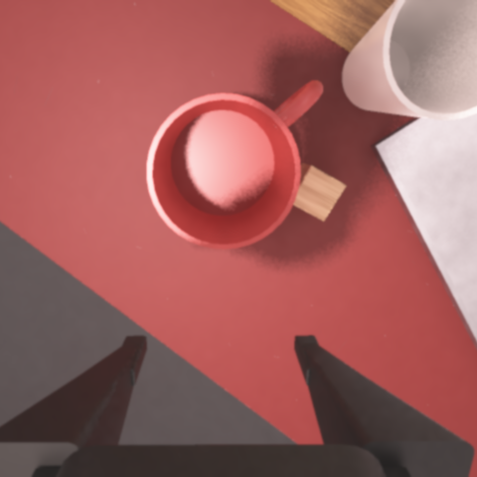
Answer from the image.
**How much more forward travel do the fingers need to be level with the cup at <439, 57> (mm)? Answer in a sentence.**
The remaining forward travel before the fingers are even with the cup at <439, 57> is 123 mm.

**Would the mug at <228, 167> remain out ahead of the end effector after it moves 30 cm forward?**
No

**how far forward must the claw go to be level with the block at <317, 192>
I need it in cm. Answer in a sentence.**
Along the gripper's pointing direction, the block at <317, 192> lies ahead of the fingertips by 12.7 cm.

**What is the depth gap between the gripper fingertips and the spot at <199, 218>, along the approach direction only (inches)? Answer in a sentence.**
For the fingertips to be even with the spot at <199, 218>, the arm must advance 5.0 in.

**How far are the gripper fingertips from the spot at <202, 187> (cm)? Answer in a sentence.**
The gap between the jaw tips and the spot at <202, 187> is about 15.9 cm.

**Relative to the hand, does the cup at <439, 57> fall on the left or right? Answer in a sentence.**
For alignment with the cup at <439, 57>, the direction of travel is right.

